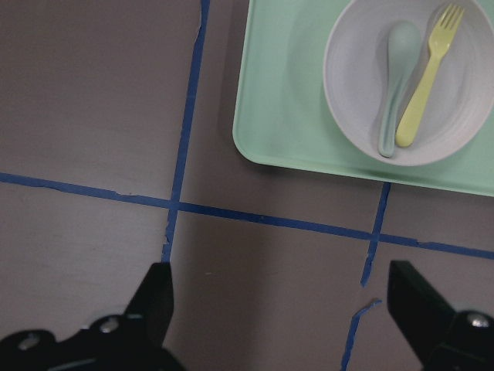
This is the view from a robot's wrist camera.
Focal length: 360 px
Q: fingertips to the round off-white plate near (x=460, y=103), forward component along the tool axis only?
A: 27.7 cm
Q: In which direction and by how much should the end effector translate sideways to align with the round off-white plate?
A: 21.8 cm right
Q: Estimate the straight-line distance from the gripper tips to the grey-green spoon.
A: 33.0 cm
Q: need to line the fingers up with the slim pale-yellow fork, which way, left or right?
A: right
Q: How far forward must the end effector still travel before its fingertips come level with the slim pale-yellow fork?
A: 27.4 cm
